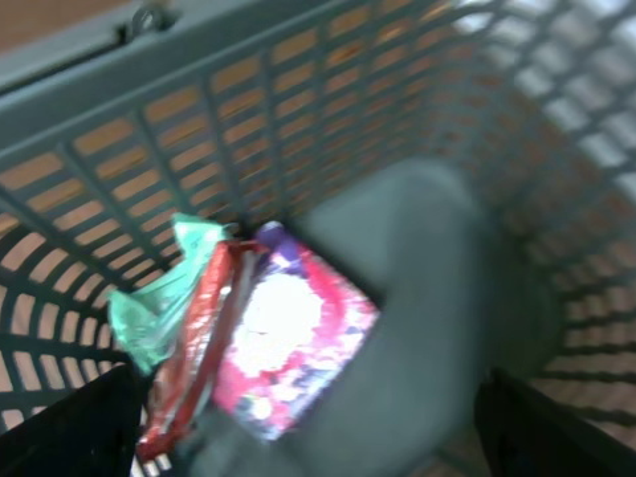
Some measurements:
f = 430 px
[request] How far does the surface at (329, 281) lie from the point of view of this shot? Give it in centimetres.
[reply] 34.0 centimeters
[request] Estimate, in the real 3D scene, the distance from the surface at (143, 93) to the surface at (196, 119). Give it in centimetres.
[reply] 3.9 centimeters
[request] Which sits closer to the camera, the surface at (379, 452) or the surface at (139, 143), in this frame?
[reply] the surface at (139, 143)
